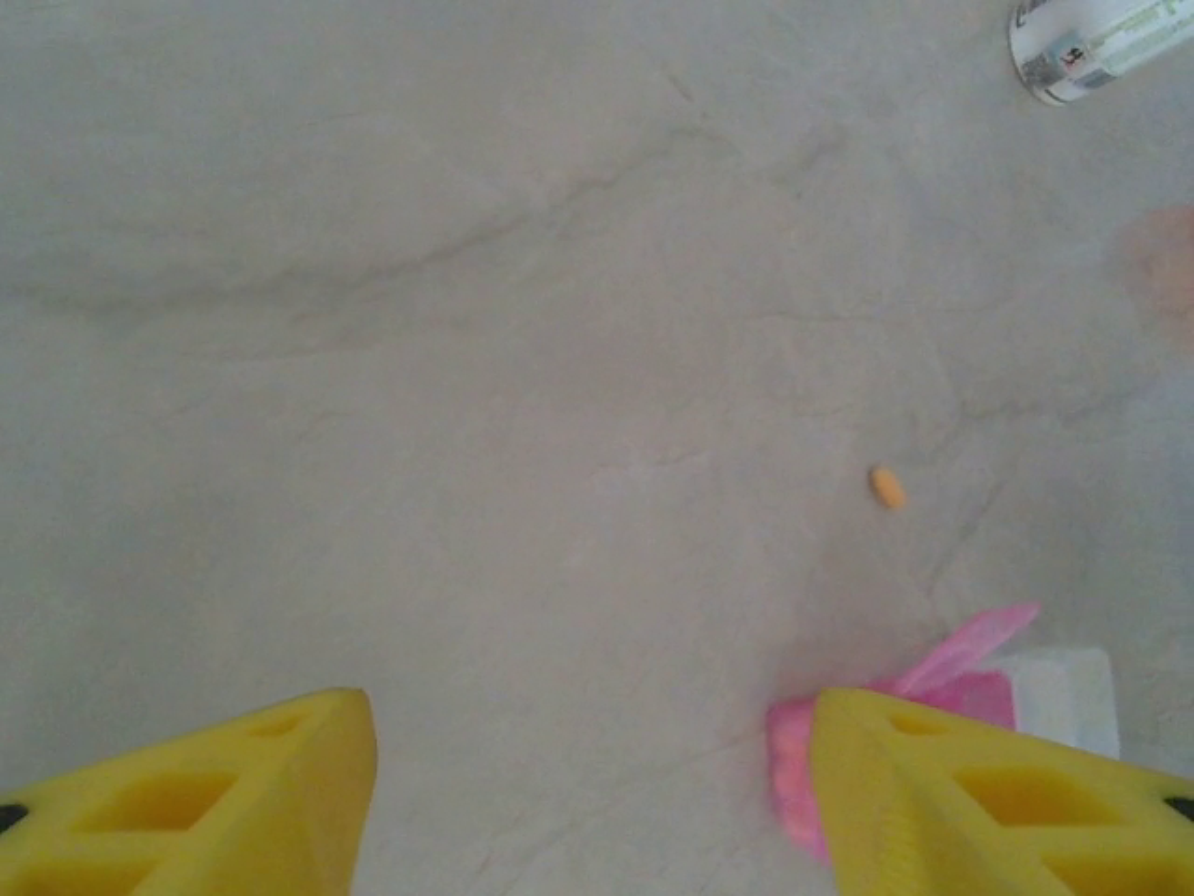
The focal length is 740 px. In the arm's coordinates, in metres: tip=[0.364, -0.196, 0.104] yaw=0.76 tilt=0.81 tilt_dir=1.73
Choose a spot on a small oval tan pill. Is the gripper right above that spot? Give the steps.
Small oval tan pill: pixel (885, 484)
Going straight down, the gripper lands at: (401, 668)
Offset right in the image ≈ 0.156 m
Offset up in the image ≈ 0.051 m
Image right, in the arm's axes = (cos(yaw), sin(yaw)) = (cos(0.76), sin(0.76)) = (0.725, 0.689)
Image up, in the arm's axes = (-sin(yaw), cos(yaw)) = (-0.689, 0.725)
Move = offset right · image right + offset up · image up = 0.156 · (0.725, 0.689) + 0.051 · (-0.689, 0.725) = (0.078, 0.144) m
New position = tip + move = (0.364, -0.196) + (0.078, 0.144) = (0.442, -0.052) m
Length of the move = √(0.078² + 0.144²) = 0.164 m
Lined up (within 0.02 m)? 0.164 ≥ 0.02, so no
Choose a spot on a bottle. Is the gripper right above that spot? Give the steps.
Bottle: pixel (1071, 45)
Going straight down, the gripper lands at: (401, 668)
Offset right in the image ≈ 0.261 m
Offset up in the image ≈ 0.238 m
Image right, in the arm's axes = (cos(yaw), sin(yaw)) = (cos(0.76), sin(0.76)) = (0.725, 0.689)
Image up, in the arm's axes = (-sin(yaw), cos(yaw)) = (-0.689, 0.725)
Move = offset right · image right + offset up · image up = 0.261 · (0.725, 0.689) + 0.238 · (-0.689, 0.725) = (0.025, 0.352) m
New position = tip + move = (0.364, -0.196) + (0.025, 0.352) = (0.389, 0.156) m
Length of the move = √(0.025² + 0.352²) = 0.353 m
Lined up (within 0.02 m)? 0.353 ≥ 0.02, so no
